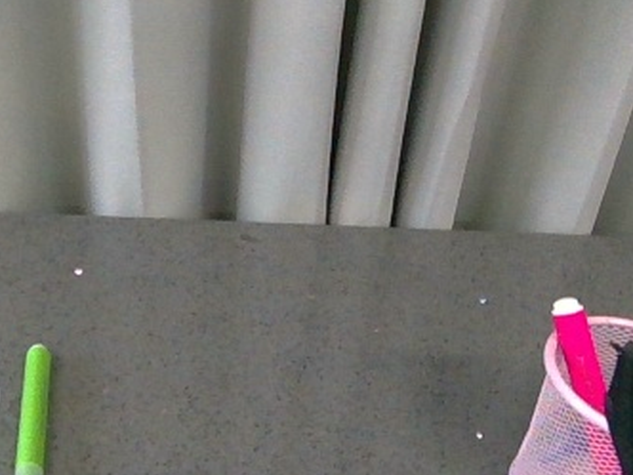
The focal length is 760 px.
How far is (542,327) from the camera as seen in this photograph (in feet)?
1.94

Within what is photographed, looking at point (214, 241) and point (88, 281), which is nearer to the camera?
point (88, 281)

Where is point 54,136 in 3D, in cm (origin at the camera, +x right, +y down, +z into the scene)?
(-22.9, -8.8, 64.2)

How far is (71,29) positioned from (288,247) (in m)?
0.25

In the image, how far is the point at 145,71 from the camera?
0.57 meters

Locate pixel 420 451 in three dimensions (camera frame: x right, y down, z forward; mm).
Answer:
(61, 128, 470)

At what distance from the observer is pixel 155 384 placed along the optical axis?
0.48 meters

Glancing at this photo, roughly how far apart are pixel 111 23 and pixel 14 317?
0.752 feet

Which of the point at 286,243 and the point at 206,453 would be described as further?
the point at 286,243

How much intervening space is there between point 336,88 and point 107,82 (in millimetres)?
184

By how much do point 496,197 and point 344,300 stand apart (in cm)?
21.9

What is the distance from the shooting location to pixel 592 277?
0.66 meters

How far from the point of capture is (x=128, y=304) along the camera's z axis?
551 mm

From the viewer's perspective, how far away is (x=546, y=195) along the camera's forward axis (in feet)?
2.33

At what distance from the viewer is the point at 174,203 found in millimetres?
661

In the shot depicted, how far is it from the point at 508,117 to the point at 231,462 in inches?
15.79

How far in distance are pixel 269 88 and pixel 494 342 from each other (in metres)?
0.26

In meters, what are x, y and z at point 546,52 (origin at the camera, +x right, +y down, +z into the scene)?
(0.188, -0.153, 0.647)

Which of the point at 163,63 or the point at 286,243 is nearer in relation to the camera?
the point at 163,63

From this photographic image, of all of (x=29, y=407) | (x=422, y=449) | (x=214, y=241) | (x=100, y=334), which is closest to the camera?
(x=29, y=407)

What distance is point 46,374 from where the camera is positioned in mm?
466

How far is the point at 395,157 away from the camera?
656mm

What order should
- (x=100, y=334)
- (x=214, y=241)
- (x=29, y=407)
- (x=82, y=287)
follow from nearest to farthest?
(x=29, y=407)
(x=100, y=334)
(x=82, y=287)
(x=214, y=241)
